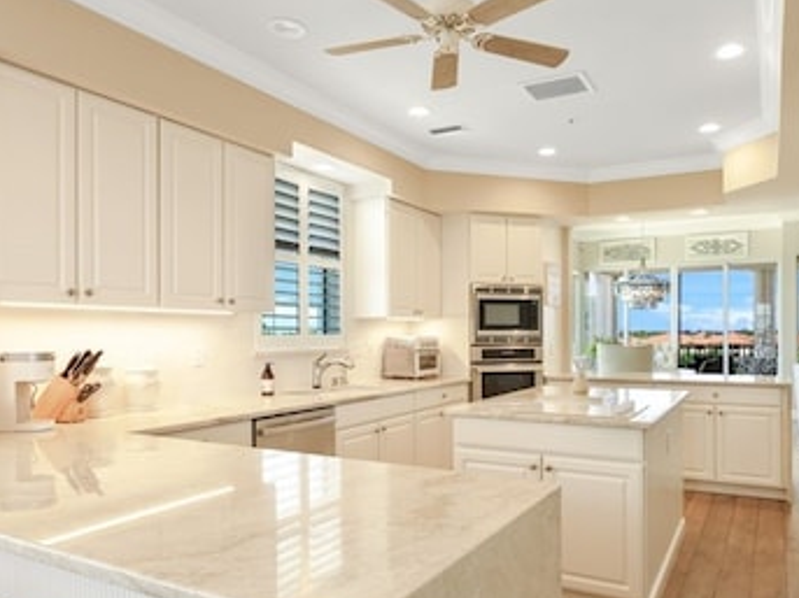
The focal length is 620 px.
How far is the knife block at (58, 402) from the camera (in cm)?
275.2
